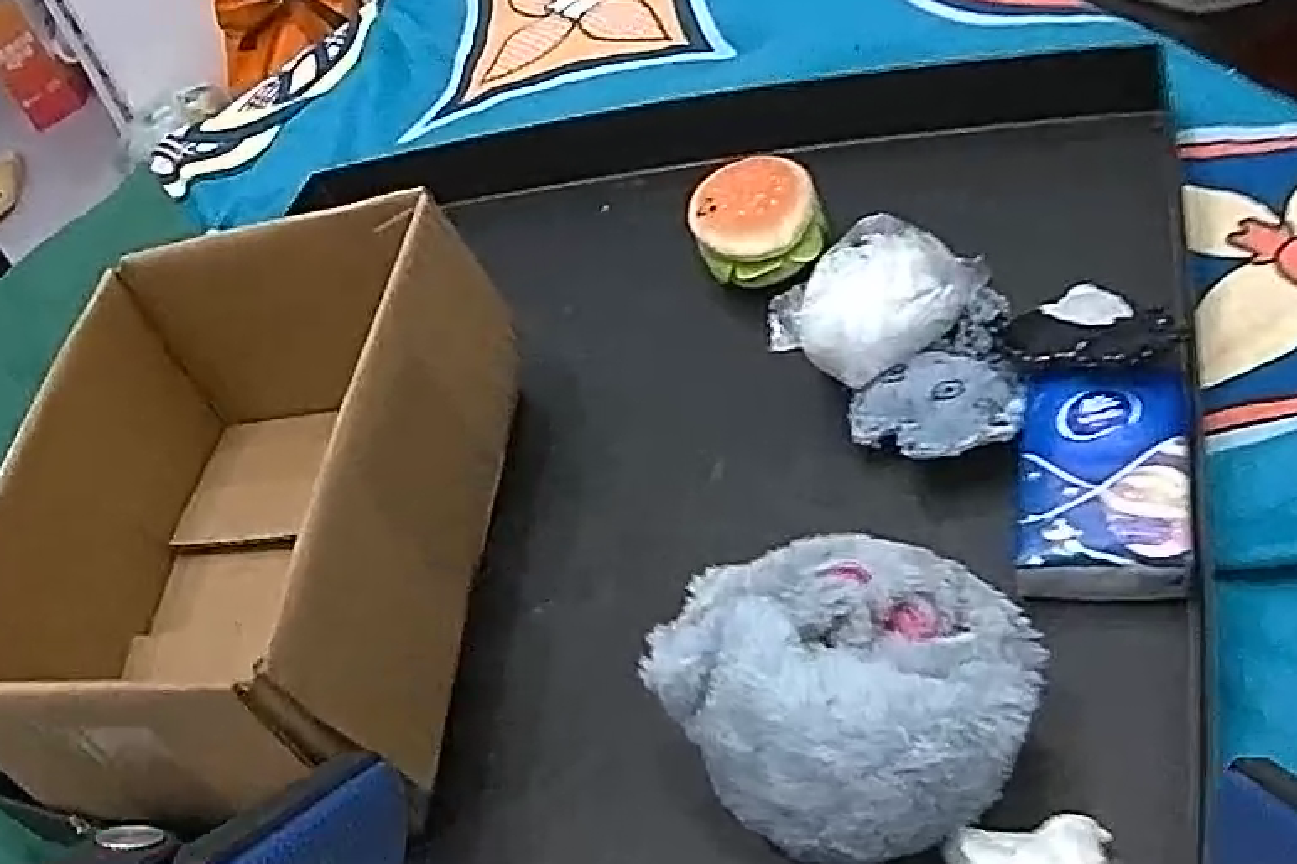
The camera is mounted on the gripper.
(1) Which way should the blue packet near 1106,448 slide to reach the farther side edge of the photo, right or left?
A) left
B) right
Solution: A
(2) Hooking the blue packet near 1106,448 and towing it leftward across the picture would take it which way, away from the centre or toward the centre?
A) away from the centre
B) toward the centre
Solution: B
